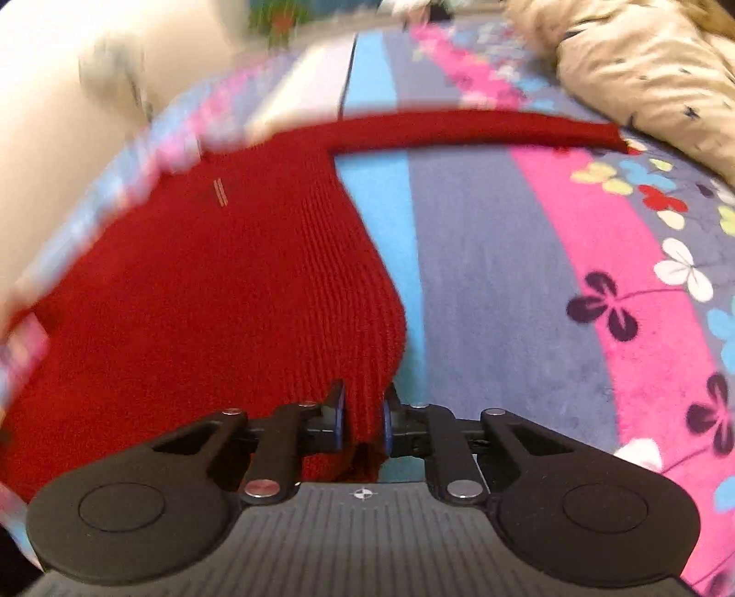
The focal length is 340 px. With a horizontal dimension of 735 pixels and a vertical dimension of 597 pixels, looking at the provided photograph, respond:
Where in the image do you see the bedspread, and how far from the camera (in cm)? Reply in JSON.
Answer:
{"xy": [551, 298], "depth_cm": 22.3}

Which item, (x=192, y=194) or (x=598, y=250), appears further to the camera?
(x=192, y=194)

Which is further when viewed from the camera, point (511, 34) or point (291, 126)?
point (511, 34)

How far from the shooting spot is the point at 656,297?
20.0 cm

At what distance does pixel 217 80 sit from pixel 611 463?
169.3 cm

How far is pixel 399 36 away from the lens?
0.964 metres

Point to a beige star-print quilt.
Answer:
(643, 69)

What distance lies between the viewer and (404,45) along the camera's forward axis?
851mm

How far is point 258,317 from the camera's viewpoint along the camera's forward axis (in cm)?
23.3

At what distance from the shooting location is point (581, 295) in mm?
218

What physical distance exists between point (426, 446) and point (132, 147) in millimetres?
1237

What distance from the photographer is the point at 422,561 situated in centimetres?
4.0

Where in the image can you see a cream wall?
(55,137)

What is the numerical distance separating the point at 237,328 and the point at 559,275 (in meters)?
0.242

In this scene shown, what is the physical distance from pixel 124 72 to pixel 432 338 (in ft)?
7.268

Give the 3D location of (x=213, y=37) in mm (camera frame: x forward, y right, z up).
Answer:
(1403, -877, 1576)

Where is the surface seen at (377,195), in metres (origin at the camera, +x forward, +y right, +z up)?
(0.338, 0.014, 0.114)

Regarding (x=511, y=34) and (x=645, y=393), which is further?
(x=511, y=34)

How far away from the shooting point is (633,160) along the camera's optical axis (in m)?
0.313

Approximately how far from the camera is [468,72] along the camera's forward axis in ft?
1.905
